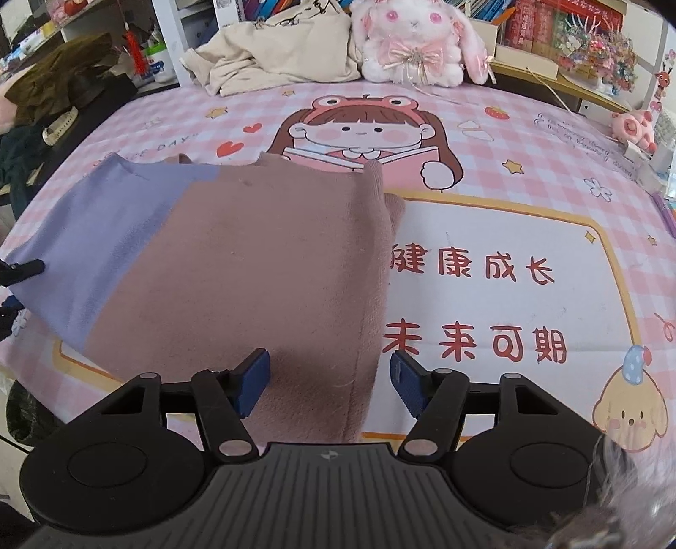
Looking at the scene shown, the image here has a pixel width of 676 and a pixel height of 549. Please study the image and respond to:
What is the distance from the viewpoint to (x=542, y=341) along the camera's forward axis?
179 millimetres

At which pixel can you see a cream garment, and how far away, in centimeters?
(287, 46), 40.6 centimeters

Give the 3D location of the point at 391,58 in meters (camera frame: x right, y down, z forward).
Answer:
(0.091, -0.326, 0.368)

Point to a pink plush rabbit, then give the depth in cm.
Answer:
[413, 38], 33.2 cm

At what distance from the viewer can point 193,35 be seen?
46.5cm

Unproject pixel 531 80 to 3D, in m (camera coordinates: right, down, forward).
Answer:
(0.353, -0.351, 0.378)

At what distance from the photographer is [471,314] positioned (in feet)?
0.645

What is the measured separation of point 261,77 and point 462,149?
339 millimetres

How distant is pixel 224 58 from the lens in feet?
1.399

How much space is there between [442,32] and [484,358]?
42.5 cm

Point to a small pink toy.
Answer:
[634, 129]

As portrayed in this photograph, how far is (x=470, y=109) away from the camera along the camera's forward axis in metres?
0.357

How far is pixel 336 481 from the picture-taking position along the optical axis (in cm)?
4.9

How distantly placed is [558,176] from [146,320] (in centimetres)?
41.6

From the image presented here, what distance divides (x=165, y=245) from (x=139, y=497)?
206 mm

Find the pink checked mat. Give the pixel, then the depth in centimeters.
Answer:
(507, 202), 25.1 centimeters

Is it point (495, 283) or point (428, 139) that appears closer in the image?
point (495, 283)

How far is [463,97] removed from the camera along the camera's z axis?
378 millimetres

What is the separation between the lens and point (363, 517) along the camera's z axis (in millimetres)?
40

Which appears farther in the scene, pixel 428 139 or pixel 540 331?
pixel 428 139

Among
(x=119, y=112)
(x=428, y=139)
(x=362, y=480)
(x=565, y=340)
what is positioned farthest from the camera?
(x=119, y=112)
